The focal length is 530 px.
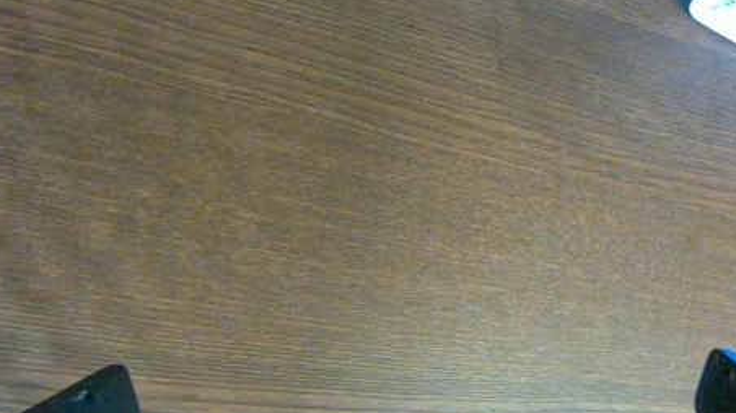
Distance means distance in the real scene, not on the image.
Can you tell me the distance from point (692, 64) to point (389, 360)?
271 mm

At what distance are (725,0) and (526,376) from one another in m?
0.257

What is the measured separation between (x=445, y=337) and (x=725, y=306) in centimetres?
19.5

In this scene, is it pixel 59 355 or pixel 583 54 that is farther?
pixel 583 54

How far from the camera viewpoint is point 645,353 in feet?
1.036

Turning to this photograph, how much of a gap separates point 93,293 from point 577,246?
0.857ft

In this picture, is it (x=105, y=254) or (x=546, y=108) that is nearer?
(x=105, y=254)

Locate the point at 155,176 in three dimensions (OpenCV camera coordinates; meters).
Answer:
(-0.104, -0.015, 0.267)

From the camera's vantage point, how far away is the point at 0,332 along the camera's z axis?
0.827 feet

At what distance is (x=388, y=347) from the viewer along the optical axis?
0.286 m

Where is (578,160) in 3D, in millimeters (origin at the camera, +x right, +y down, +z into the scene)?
(128, -28, 312)

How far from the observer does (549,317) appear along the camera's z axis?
304 mm

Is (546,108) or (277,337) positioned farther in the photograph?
(546,108)

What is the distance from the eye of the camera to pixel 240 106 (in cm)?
27.6

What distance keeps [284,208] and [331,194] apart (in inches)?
1.01

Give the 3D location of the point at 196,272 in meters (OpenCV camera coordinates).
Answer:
(-0.085, 0.033, 0.269)

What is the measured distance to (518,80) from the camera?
0.306 m

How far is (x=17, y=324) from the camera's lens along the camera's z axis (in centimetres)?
25.3

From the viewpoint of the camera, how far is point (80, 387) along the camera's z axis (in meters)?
0.085

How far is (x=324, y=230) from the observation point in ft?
0.923

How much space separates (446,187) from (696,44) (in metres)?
0.200
